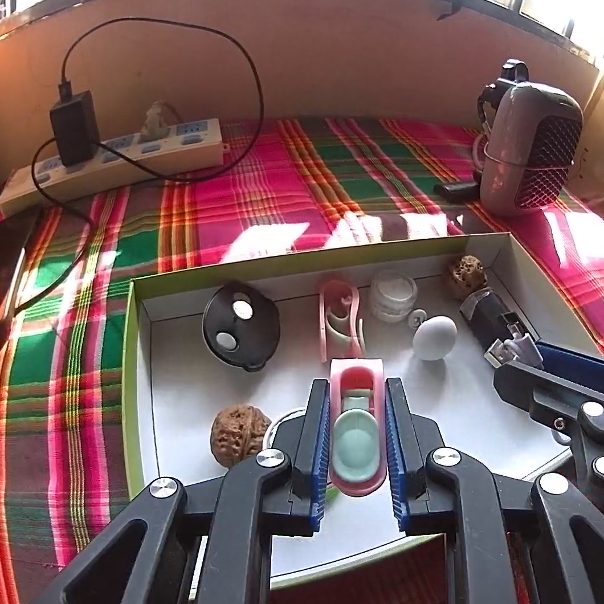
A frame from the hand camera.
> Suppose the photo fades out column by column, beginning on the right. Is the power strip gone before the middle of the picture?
no
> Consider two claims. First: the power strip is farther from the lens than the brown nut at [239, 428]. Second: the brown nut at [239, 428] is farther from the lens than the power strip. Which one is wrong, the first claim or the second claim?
the second claim
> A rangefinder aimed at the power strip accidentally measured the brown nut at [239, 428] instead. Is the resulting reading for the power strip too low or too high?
too low
